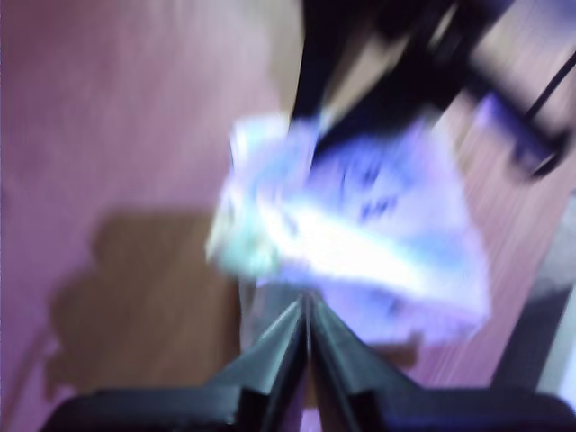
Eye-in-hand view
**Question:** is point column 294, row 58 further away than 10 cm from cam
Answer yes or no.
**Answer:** Yes

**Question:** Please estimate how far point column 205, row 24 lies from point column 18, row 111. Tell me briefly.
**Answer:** That's roughly 11.1 cm.

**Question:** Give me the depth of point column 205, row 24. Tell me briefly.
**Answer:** Estimated at 23.7 cm.

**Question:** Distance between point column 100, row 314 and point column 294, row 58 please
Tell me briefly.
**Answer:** roughly 17.2 cm

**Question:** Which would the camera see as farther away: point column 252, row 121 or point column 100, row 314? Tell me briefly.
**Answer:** Point column 252, row 121 is deeper.

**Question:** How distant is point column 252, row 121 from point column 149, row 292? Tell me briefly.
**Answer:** Looks like 10.5 cm.

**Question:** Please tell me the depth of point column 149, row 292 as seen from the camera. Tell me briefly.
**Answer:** About 19.9 cm.

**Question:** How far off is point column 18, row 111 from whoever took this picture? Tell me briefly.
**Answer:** About 21.4 cm.

